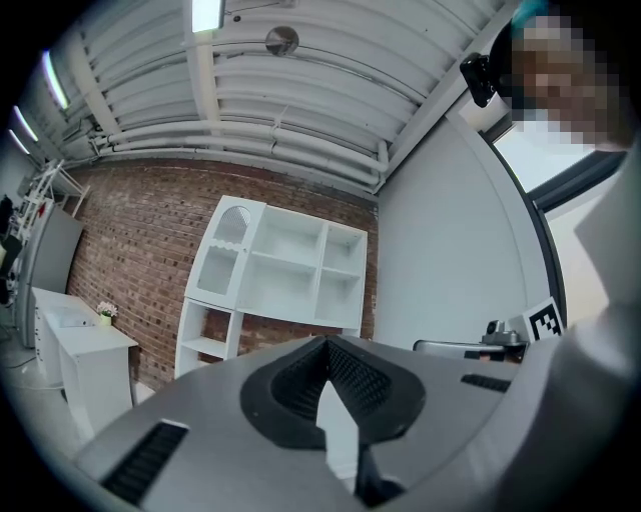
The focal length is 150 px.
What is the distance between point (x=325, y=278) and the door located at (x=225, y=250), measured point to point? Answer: 66.2 cm
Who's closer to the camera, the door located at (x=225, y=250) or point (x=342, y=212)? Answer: the door located at (x=225, y=250)
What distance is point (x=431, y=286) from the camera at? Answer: 79.5 cm
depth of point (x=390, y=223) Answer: 132.2 cm
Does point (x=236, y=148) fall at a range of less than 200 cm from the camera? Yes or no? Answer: yes
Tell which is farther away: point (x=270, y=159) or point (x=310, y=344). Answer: point (x=270, y=159)
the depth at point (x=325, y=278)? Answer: 106.8 cm
